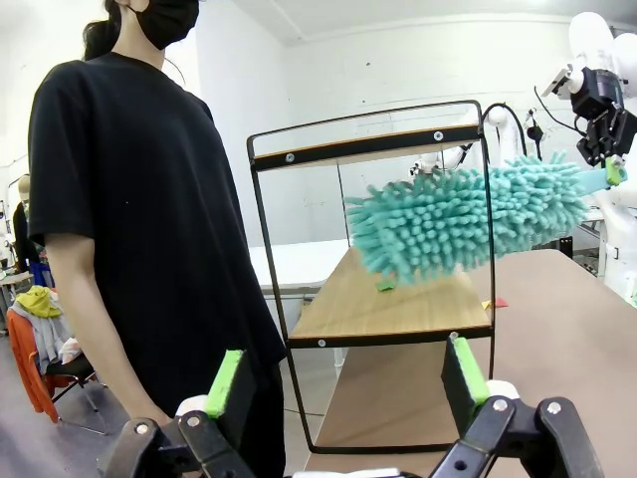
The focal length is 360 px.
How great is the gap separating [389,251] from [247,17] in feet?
9.16

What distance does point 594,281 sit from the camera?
0.69 meters

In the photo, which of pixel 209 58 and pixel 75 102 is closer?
pixel 75 102

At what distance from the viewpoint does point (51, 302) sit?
1.41 metres

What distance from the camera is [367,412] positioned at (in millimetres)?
450

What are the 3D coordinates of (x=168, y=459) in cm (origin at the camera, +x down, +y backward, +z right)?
(5.9, -8.7, -4.6)

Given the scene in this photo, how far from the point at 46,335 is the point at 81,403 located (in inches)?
25.06

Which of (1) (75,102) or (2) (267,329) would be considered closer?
(1) (75,102)

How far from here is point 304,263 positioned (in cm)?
131.4

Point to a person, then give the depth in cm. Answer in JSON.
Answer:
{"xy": [139, 219], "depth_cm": 40.0}

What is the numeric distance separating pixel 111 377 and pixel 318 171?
322.3 cm

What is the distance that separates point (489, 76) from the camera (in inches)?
113.80

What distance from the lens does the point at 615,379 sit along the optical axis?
0.37m

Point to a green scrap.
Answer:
(386, 285)

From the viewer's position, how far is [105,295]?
0.39 metres

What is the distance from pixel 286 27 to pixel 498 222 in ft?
10.33

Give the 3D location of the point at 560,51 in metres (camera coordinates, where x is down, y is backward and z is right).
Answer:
(-2.081, -2.648, 2.370)

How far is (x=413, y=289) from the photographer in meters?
0.42
